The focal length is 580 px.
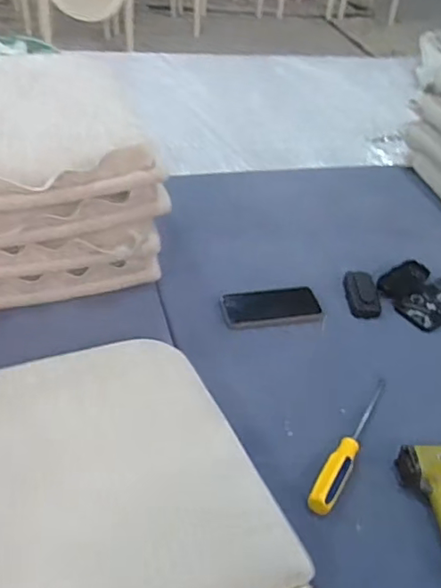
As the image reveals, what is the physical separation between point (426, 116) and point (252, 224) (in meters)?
0.59

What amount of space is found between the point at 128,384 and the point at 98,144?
13.58 inches

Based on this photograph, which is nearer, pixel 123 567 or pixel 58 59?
pixel 123 567

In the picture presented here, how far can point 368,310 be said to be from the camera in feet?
3.19

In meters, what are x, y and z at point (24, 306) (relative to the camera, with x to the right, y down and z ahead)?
(-0.298, 0.020, 0.912)

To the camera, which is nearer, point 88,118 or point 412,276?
point 88,118

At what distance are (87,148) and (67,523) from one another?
0.50m

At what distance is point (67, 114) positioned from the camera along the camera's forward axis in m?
0.89

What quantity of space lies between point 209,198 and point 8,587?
82.6cm

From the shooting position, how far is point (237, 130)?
6.562 feet

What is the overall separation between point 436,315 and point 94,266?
1.910 feet

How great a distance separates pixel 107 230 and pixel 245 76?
168.6 cm

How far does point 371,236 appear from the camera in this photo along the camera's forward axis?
1.17 m

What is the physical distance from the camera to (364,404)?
804 millimetres

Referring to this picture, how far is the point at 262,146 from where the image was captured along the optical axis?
6.218ft

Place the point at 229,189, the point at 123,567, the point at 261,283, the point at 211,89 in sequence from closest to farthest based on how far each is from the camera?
the point at 123,567
the point at 261,283
the point at 229,189
the point at 211,89

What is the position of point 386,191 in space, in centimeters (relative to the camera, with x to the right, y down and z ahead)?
(40.9, -25.2, 139.2)

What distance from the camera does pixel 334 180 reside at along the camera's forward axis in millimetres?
1420

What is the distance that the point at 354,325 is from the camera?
0.95 metres

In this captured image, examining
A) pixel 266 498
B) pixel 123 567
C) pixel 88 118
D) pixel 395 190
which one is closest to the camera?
pixel 123 567

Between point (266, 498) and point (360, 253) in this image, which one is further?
point (360, 253)

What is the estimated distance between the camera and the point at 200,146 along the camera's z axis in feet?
5.87

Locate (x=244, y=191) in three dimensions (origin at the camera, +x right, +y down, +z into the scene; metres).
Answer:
(0.056, -0.227, 1.282)
